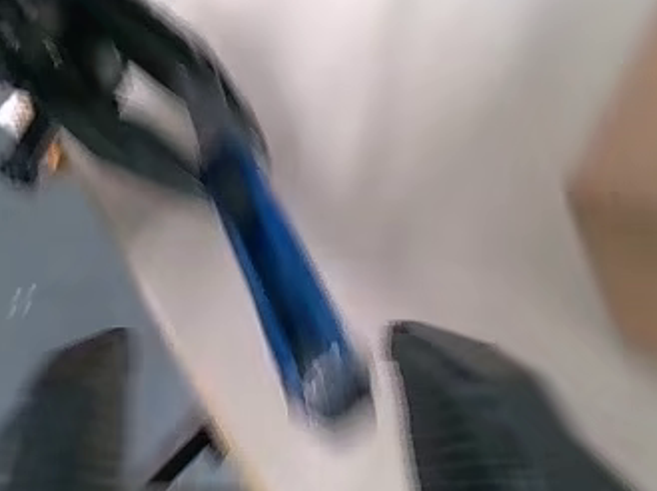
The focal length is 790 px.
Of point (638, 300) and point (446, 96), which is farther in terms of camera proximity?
point (446, 96)

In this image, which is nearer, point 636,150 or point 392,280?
point 636,150

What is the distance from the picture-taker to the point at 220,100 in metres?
0.22

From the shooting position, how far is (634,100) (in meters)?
0.13

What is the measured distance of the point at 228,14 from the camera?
0.31 metres

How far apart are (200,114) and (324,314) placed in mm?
87

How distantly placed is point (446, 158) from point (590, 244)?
0.08 metres

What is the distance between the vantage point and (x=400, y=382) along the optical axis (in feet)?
0.32

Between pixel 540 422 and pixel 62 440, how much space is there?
0.144 ft

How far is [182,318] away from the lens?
240mm

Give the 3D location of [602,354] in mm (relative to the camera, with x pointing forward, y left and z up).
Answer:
(175, -57, -23)

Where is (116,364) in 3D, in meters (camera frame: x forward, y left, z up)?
(0.087, 0.024, -0.013)

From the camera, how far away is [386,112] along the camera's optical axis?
0.801 ft

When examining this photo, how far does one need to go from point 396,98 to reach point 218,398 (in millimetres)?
104

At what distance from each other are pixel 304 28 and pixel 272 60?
16 millimetres

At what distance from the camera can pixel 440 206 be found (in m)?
0.22

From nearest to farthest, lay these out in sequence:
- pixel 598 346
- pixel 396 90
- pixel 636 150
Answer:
pixel 636 150
pixel 598 346
pixel 396 90

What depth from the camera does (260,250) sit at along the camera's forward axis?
17.1 cm

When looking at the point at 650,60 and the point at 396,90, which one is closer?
the point at 650,60

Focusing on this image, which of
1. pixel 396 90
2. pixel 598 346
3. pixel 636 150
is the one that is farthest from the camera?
pixel 396 90

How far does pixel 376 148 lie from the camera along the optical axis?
0.786 ft

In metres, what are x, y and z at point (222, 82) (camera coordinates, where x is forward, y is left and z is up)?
(0.223, 0.030, 0.046)

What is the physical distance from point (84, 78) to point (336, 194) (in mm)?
80
